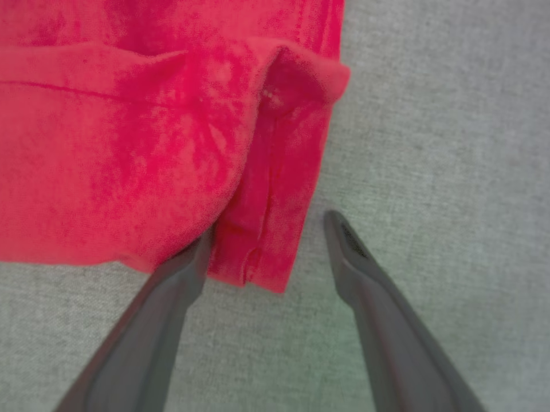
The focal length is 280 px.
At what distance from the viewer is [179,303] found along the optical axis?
7.3 centimetres

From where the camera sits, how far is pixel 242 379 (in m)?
0.10

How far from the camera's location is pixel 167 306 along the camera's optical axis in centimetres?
6.9

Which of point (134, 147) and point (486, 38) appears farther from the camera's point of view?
point (486, 38)

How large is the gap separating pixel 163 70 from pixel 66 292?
0.08 meters

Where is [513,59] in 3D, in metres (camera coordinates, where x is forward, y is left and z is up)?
(0.107, -0.093, 0.057)

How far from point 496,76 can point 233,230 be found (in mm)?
115

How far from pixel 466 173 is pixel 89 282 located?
0.458 ft

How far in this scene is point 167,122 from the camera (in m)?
0.08

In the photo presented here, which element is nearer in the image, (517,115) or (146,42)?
(146,42)

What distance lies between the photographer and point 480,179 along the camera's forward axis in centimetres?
10.7

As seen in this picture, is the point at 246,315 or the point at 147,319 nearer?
the point at 147,319

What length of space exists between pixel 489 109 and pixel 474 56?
21mm

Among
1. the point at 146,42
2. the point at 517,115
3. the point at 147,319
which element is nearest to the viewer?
the point at 147,319

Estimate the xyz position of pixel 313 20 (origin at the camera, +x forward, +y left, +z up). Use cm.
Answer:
(9.2, -1.3, 6.2)

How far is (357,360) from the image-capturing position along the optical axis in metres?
0.10

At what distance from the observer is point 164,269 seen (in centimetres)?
7.7

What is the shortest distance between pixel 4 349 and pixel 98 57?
0.341 feet

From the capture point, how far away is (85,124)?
0.259ft

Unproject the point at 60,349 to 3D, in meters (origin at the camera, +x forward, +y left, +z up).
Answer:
(0.092, 0.074, -0.050)

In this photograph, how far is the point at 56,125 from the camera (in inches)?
3.09

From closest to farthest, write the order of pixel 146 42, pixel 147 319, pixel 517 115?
pixel 147 319, pixel 146 42, pixel 517 115

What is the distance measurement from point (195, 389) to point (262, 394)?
0.03 metres
